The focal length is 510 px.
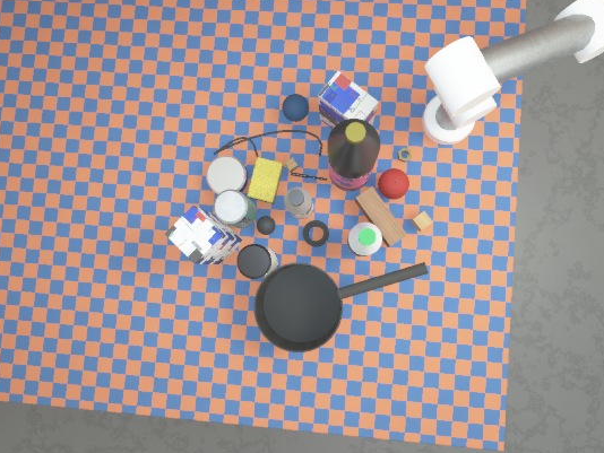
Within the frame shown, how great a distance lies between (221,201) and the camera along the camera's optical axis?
964 millimetres

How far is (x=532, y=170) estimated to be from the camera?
6.049 feet

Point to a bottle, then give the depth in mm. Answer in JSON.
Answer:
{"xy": [364, 240], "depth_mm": 869}

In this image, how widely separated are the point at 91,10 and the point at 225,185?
51.4cm

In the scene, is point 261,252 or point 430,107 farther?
point 430,107

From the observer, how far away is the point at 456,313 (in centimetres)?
103.8

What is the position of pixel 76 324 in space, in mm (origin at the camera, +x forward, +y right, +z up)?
(1088, -481, -210)

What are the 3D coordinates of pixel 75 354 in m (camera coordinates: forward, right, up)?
(1.083, -0.482, -0.272)

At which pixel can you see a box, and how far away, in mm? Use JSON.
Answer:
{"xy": [345, 102], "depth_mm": 929}

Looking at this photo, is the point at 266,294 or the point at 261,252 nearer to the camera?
the point at 261,252

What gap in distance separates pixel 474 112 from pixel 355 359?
0.533 metres

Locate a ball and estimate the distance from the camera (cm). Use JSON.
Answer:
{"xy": [295, 107], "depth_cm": 103.7}

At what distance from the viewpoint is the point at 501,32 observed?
107.8cm

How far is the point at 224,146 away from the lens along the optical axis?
1.093 metres

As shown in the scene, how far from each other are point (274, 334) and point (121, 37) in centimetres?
73.2

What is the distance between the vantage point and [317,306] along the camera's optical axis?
1053 millimetres

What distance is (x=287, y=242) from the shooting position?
1072mm

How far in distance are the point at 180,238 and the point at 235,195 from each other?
141mm

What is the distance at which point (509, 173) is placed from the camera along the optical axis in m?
1.053
